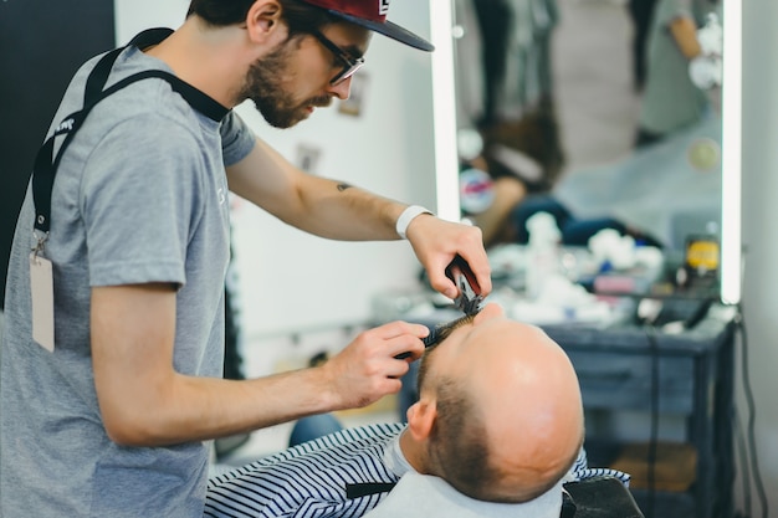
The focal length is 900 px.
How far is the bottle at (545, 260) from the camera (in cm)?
275.6
